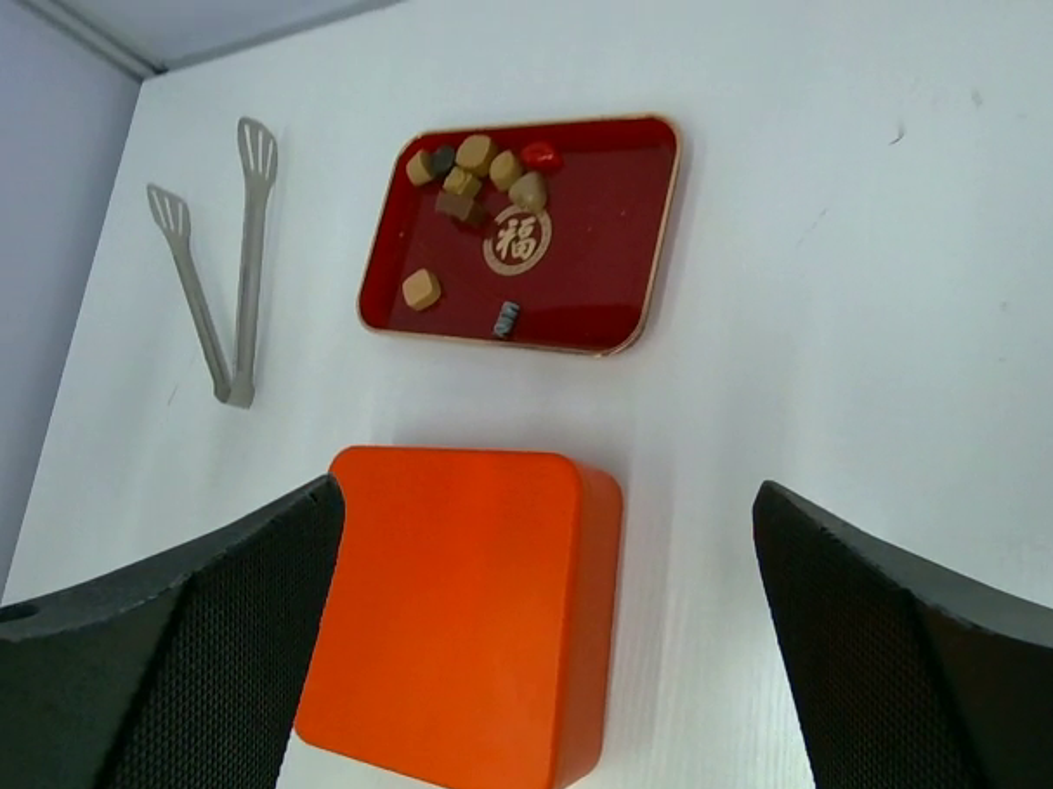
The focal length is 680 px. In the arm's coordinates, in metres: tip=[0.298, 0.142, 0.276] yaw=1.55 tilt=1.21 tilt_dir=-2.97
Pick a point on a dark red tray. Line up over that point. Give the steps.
Dark red tray: pixel (583, 295)
Spot straight below the gripper: (763, 571)
Error right in the picture ≈ -0.102 m
Error up in the picture ≈ 0.183 m
Picture right, in the arm's axes = (cos(yaw), sin(yaw)) = (cos(1.55), sin(1.55)) = (0.021, 1.000)
Picture up, in the arm's axes = (-sin(yaw), cos(yaw)) = (-1.000, 0.021)
Move = error right * picture right + error up * picture up = -0.102 * (0.021, 1.000) + 0.183 * (-1.000, 0.021) = (-0.185, -0.098) m
New position = tip + move = (0.298, 0.142) + (-0.185, -0.098) = (0.113, 0.044) m
Distance to move = sqrt((-0.185)^2 + (-0.098)^2) = 0.209 m
Already lined up (within 0.02 m)? 0.209 >= 0.02, so no
